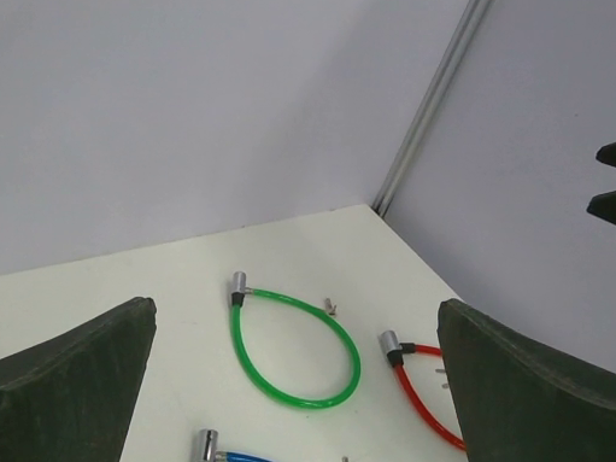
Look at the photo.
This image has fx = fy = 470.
- From the camera's point of view, is point column 9, row 140 more than 140 cm away?
Options: No | Yes
- No
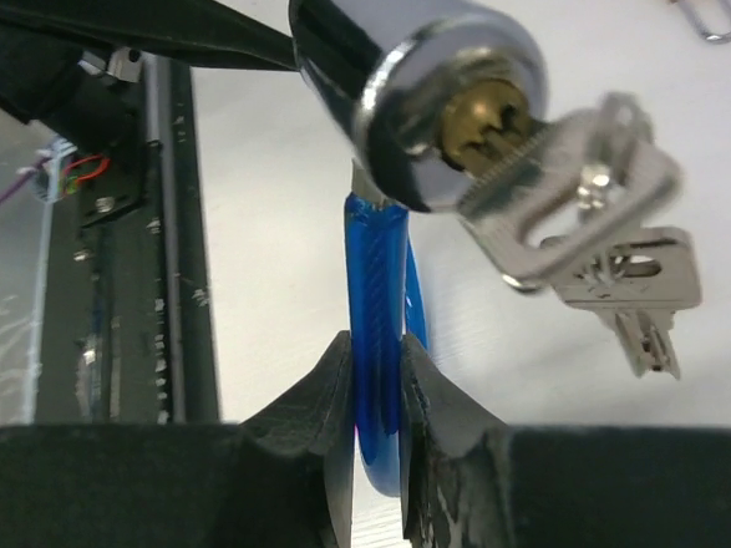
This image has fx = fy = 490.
- From the camera's point of view, is point column 726, row 238 more than 40 cm away?
Options: Yes | No
- No
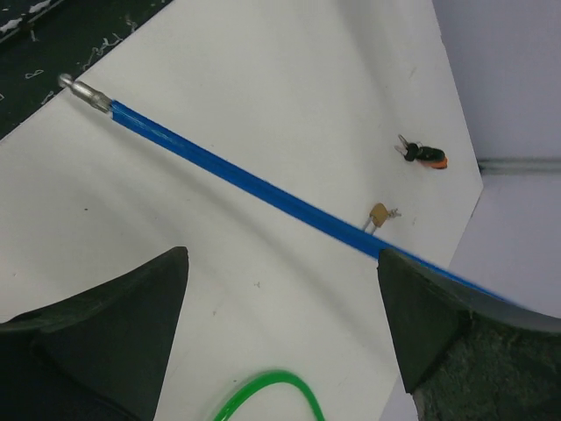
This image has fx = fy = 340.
- From the camera's point of view, is point column 511, row 135 more than 50 cm away?
Options: Yes | No
- Yes
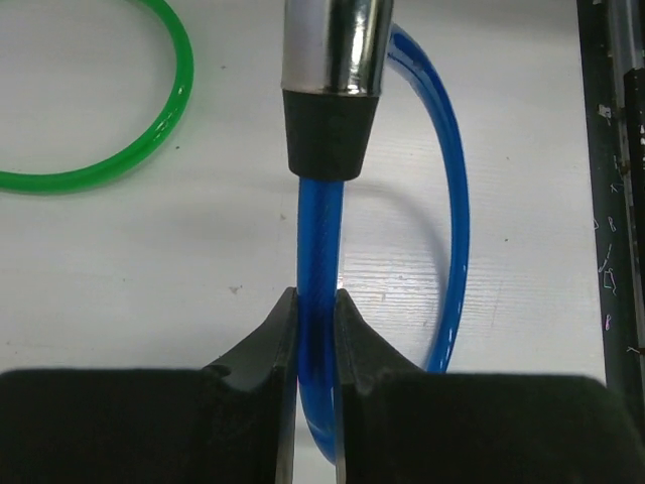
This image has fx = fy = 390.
- From the camera's point of view, is point column 213, row 320 more than 20 cm away?
Options: No | Yes
- Yes
